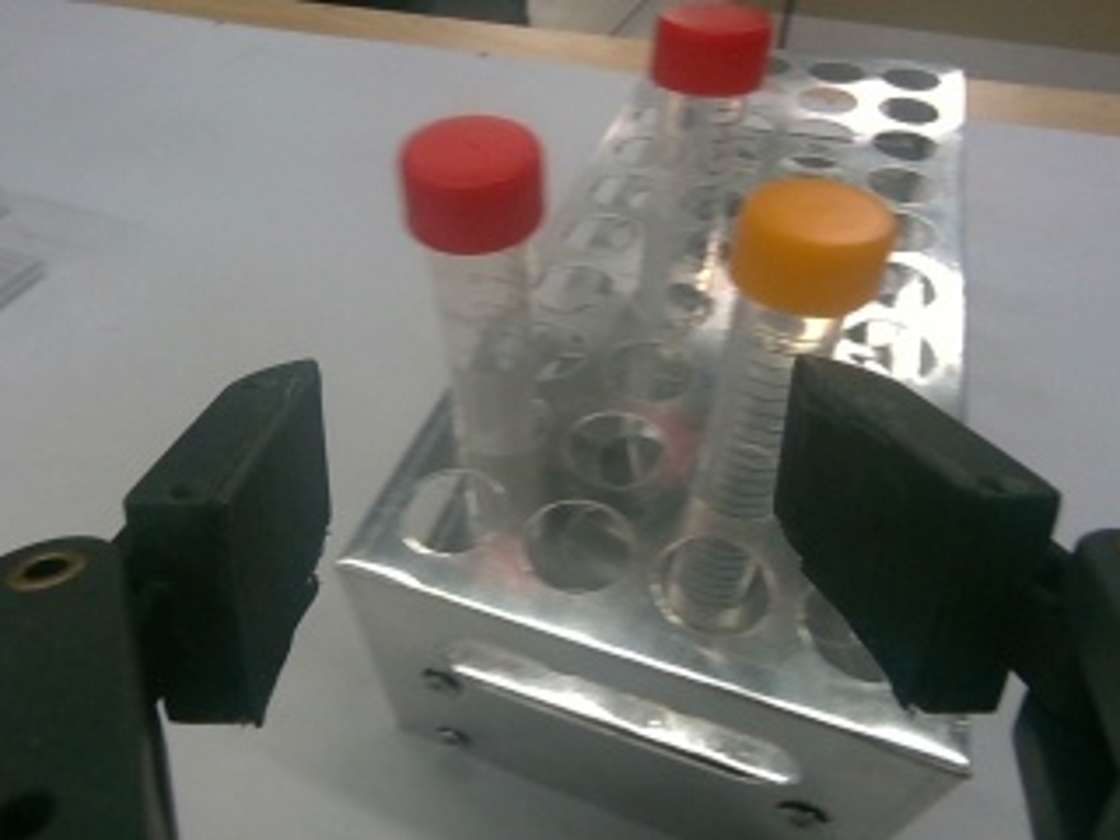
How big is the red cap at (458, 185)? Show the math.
True span ≈ 1.9 cm
Opposite edges: (404, 185), (540, 185)
Span in the image = 540 - 404 = 136 px
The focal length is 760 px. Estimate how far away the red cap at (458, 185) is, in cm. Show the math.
Distance = focal length × true span / span in the image = 760 × 1.9 / 136 = 10.6 cm
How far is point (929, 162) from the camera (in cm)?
21.4
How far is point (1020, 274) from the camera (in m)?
0.30
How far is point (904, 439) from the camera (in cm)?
7.9
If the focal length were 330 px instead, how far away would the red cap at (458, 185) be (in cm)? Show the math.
Distance = focal length × true span / span in the image = 330 × 1.9 / 136 = 4.6 cm
